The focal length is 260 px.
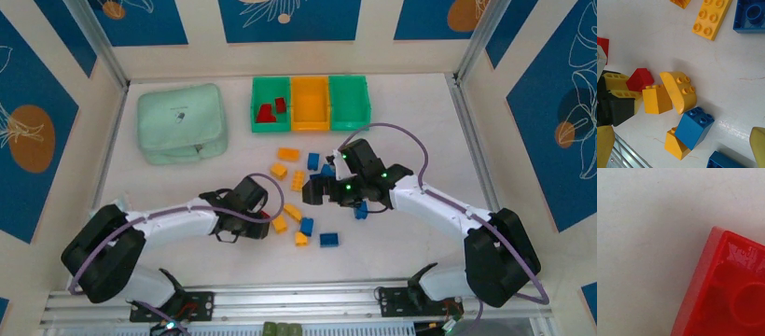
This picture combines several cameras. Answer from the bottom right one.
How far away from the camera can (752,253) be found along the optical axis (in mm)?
65

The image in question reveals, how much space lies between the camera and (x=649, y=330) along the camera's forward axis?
0.093m

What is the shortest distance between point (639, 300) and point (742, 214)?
0.046 meters

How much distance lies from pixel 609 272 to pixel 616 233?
0.013 meters

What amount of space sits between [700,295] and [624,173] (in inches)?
1.81

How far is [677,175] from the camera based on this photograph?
86 mm

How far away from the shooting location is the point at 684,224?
88 mm

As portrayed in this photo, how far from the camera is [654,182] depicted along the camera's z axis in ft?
0.282

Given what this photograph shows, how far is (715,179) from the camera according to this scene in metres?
0.086

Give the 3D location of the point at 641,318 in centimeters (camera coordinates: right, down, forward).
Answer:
(-1.3, 2.3, 9.2)

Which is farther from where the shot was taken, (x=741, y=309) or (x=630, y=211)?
(x=630, y=211)

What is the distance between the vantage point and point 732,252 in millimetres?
65

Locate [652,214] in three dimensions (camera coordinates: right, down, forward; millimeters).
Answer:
(-9, -12, 87)

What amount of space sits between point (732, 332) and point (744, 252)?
0.85 inches

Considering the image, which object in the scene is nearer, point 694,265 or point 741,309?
point 741,309

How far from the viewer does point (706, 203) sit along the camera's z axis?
8.7cm

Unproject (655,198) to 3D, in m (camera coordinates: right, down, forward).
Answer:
(-0.008, -0.017, 0.087)

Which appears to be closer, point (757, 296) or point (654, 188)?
point (757, 296)

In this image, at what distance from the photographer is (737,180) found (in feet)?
0.285
